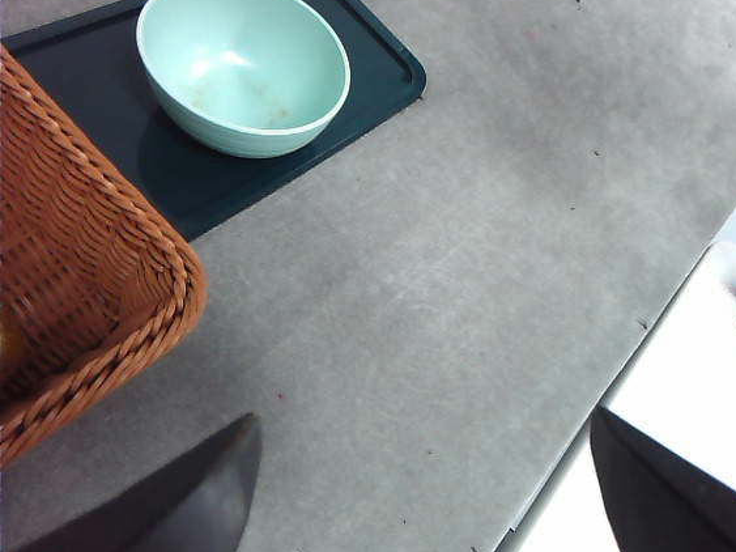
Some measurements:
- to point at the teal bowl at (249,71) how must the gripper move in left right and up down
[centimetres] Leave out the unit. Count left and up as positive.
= [12, 7]
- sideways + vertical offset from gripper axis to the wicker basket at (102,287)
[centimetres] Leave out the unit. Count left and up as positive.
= [17, -4]
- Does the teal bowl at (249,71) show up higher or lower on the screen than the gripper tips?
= higher
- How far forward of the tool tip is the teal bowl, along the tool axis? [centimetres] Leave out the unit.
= 33
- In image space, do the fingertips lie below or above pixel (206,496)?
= above
